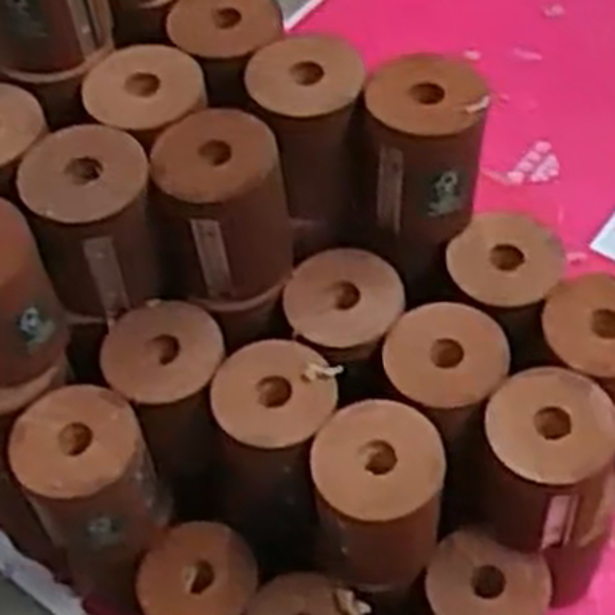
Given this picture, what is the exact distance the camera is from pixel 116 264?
2.371 feet

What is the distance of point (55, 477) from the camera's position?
694 mm

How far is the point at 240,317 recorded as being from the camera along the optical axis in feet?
2.490

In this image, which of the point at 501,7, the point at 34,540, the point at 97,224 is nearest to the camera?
the point at 97,224

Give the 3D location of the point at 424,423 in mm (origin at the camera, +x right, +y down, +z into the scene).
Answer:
(71, 70, 708)

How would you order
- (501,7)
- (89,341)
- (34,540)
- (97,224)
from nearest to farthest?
(97,224)
(89,341)
(34,540)
(501,7)

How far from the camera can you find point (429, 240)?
2.549 ft

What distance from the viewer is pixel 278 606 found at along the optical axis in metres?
0.747

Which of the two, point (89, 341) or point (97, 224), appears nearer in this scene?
point (97, 224)

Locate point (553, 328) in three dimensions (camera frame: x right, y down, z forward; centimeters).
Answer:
(15.7, 1.3, 74.4)

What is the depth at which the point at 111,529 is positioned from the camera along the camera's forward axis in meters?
0.734

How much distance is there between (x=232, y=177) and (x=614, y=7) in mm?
646

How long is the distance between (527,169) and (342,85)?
1.265ft

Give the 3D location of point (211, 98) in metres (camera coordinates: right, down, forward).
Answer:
(-0.062, -0.134, 0.745)

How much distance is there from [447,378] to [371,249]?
0.109 m

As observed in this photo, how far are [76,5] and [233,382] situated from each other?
0.256 m

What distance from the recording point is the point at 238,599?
75.4 cm

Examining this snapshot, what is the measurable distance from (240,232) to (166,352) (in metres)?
0.094

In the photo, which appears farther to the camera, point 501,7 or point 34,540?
point 501,7

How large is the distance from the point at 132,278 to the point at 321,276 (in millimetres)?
123

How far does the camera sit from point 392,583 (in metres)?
0.752

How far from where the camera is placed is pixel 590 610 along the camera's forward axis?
83.4 centimetres

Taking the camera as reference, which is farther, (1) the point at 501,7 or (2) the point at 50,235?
(1) the point at 501,7
